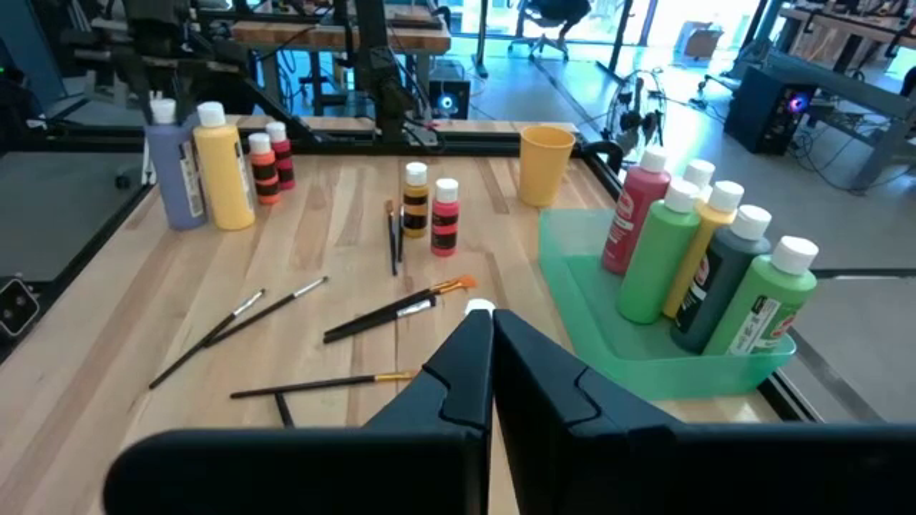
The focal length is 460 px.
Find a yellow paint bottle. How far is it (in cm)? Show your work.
Position in the image: (221, 158)
Edge pixels: (209, 101), (237, 230)
Size in pixels = √((237 − 209)² + (230 − 101)²) = 132 px
Actual size ≈ 16.3 cm
Depth = focal length × actual size / size in pixels = 460 × 16.3 / 132 = 56.8 cm
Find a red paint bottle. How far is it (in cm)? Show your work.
Position in the image: (444, 235)
Edge pixels: (442, 255), (448, 180)
Size in pixels = √((448 − 442)² + (255 − 180)²) = 75 px
Actual size ≈ 9.8 cm
Depth = focal length × actual size / size in pixels = 460 × 9.8 / 75 = 60.1 cm
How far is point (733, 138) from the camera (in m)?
3.26
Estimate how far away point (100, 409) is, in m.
0.39
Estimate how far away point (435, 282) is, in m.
0.56
